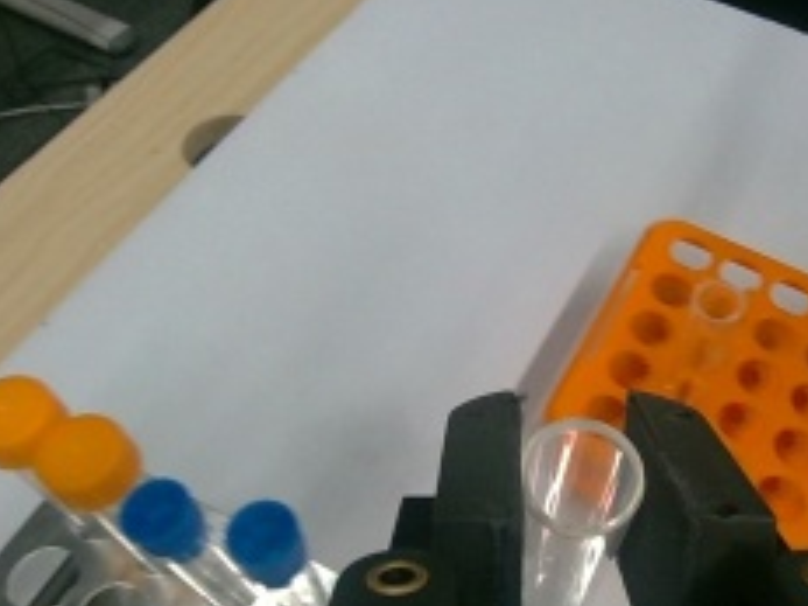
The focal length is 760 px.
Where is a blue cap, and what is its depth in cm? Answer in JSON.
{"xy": [267, 541], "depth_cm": 16.6}
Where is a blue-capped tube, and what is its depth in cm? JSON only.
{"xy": [169, 523], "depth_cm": 17.1}
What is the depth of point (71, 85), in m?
1.344
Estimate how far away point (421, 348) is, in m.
0.344
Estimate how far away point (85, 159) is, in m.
0.413
